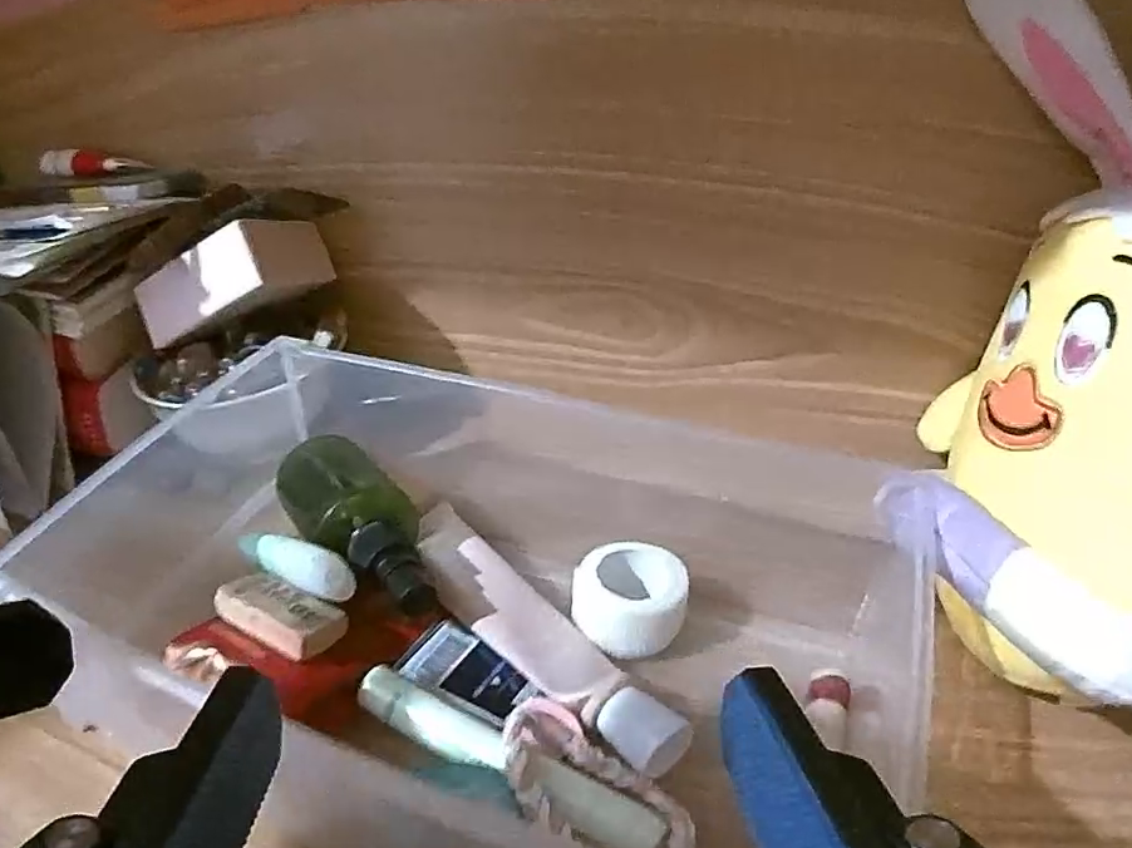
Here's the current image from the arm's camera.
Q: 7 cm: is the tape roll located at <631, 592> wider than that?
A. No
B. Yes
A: A.
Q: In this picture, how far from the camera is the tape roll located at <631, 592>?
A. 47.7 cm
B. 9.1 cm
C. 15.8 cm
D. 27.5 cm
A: D.
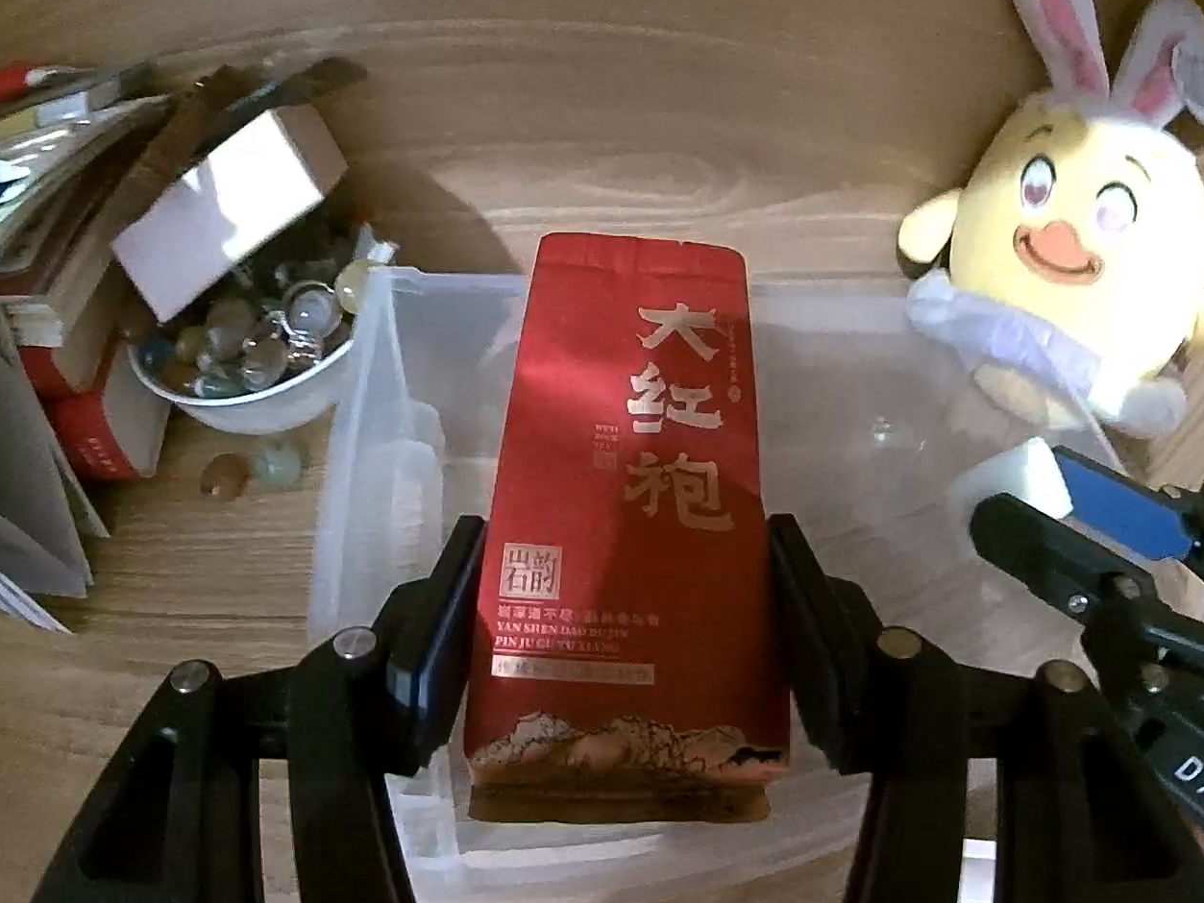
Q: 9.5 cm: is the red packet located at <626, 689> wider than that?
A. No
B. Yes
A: A.
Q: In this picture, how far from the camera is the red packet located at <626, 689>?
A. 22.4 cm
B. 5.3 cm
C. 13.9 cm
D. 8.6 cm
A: D.
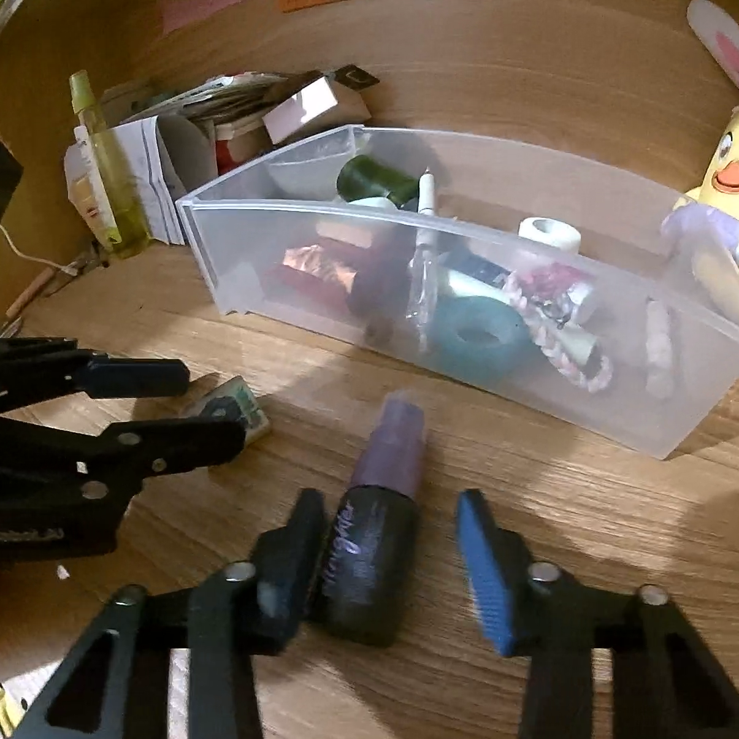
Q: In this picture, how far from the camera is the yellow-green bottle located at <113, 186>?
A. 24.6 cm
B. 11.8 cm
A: A.
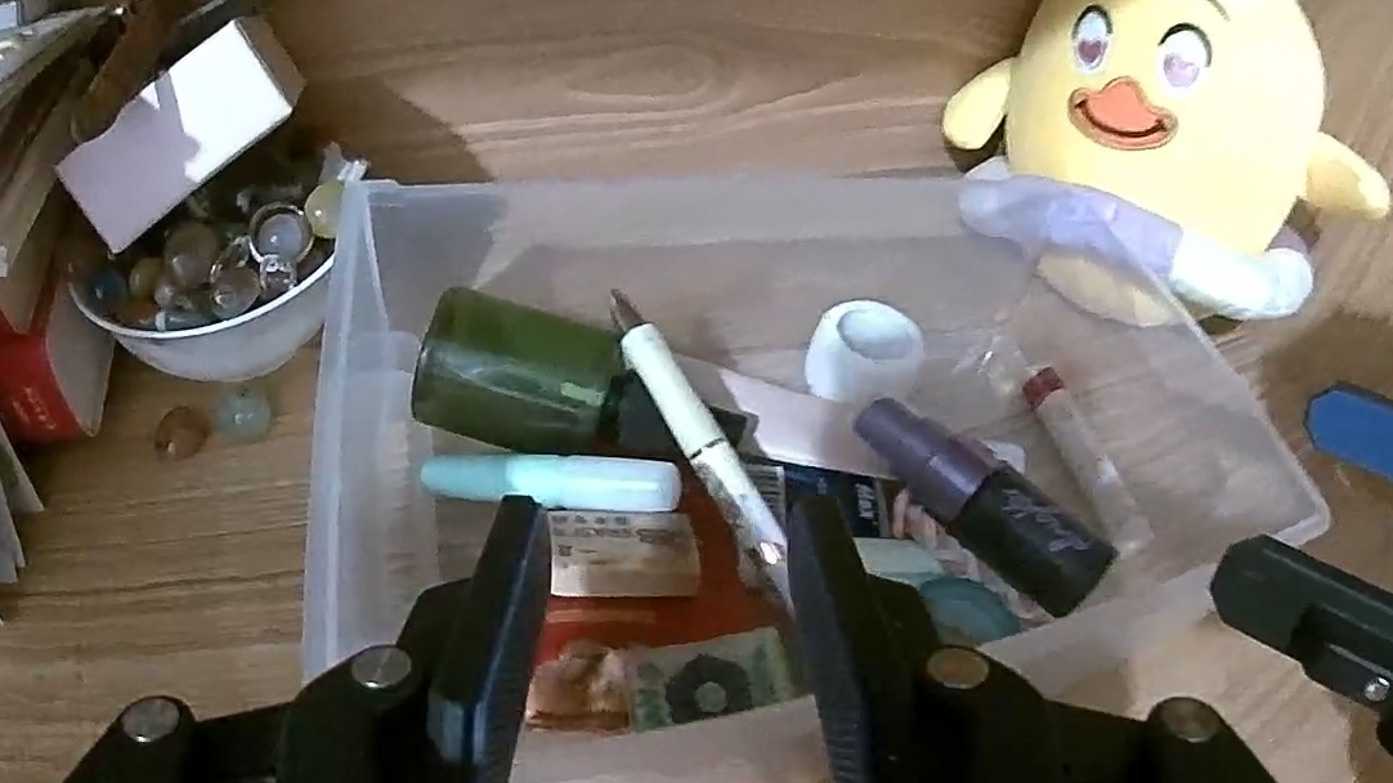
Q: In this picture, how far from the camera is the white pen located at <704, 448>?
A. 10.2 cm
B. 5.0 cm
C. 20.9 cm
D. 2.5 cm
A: C.
